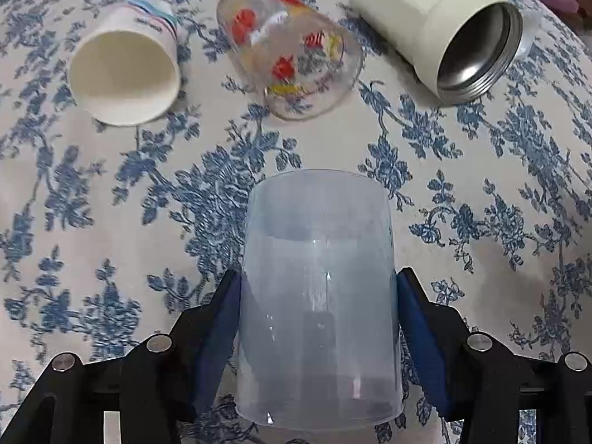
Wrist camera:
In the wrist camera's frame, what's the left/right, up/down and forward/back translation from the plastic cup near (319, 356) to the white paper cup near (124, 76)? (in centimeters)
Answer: Left by 11.8 centimeters, up by 11.6 centimeters and forward by 8.4 centimeters
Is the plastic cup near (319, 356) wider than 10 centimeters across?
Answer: No
